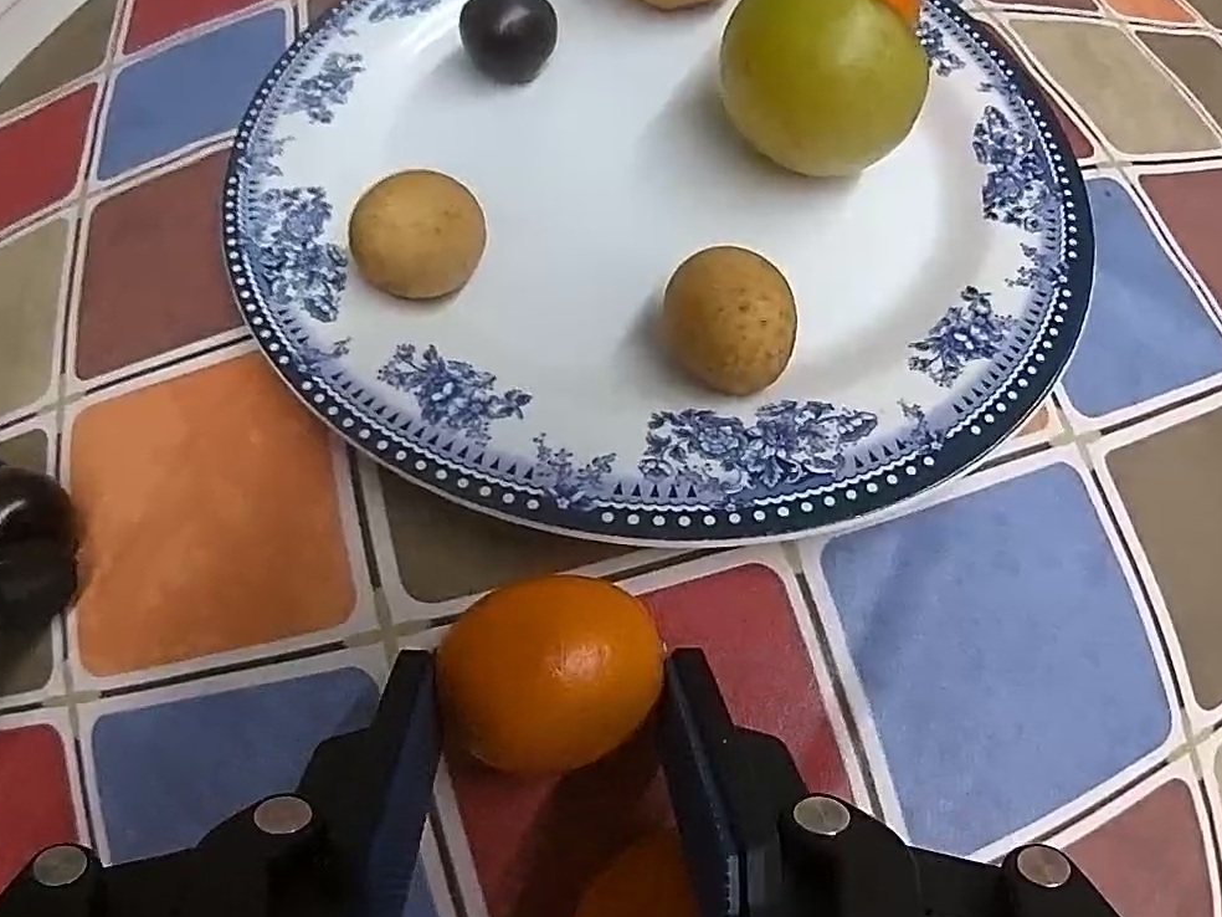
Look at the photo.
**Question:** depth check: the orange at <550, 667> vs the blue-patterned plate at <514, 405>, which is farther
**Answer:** the blue-patterned plate

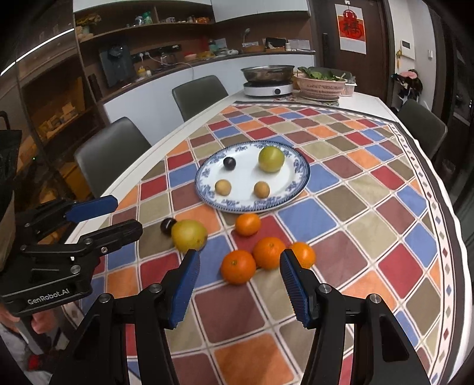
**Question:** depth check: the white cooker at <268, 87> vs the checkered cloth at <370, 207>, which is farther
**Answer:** the white cooker

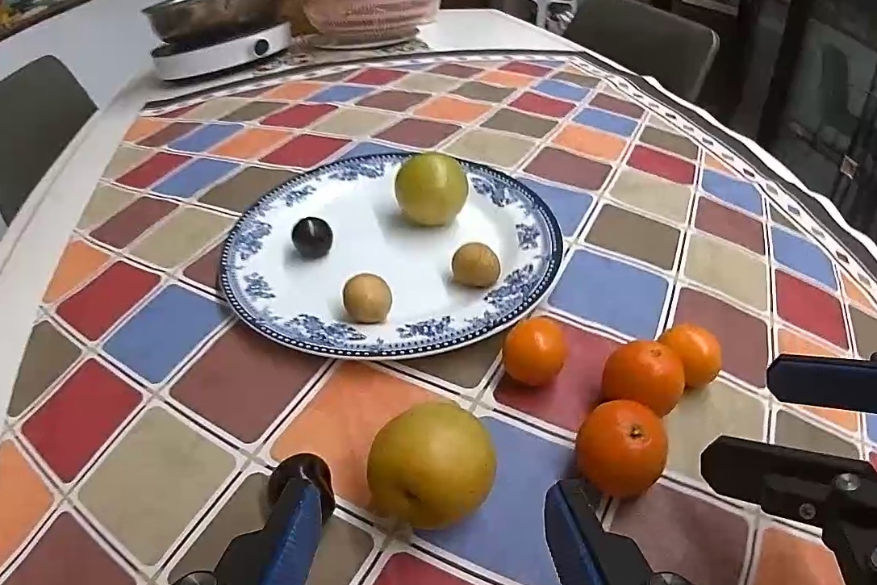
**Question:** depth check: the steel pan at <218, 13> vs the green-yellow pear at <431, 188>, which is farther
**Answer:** the steel pan

